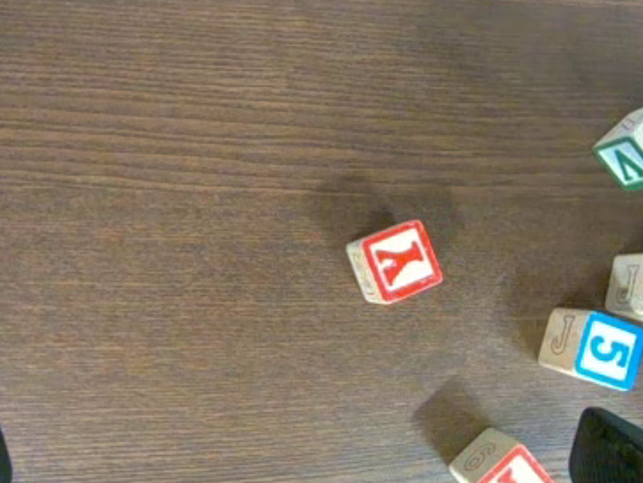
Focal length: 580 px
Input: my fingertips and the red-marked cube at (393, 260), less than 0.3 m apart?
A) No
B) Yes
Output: B) Yes
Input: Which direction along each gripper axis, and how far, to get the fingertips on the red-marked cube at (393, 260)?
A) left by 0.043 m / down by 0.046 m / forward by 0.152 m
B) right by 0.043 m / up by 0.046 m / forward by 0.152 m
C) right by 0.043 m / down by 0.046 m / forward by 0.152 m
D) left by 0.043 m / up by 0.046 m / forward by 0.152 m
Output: C) right by 0.043 m / down by 0.046 m / forward by 0.152 m
